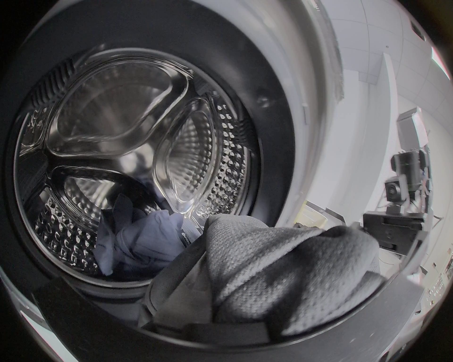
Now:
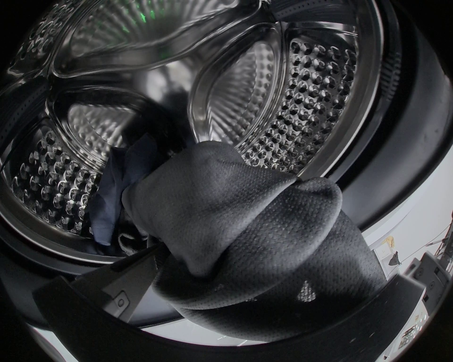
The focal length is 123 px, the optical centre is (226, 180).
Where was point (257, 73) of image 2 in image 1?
[200, 133]
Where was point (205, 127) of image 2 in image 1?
[168, 184]
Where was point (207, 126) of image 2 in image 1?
[170, 183]
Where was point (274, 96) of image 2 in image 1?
[216, 147]
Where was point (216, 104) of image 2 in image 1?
[173, 165]
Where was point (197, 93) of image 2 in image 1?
[157, 164]
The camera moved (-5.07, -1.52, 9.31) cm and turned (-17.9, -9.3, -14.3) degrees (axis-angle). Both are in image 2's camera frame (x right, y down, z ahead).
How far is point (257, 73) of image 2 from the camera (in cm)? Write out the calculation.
Same point in image 1: (200, 133)
Lens distortion: too large to triangulate
Depth by eye ≈ 22.0 cm
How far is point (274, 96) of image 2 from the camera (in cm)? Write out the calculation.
Same point in image 1: (216, 147)
Lens distortion: too large to triangulate
Depth by eye ≈ 27.2 cm
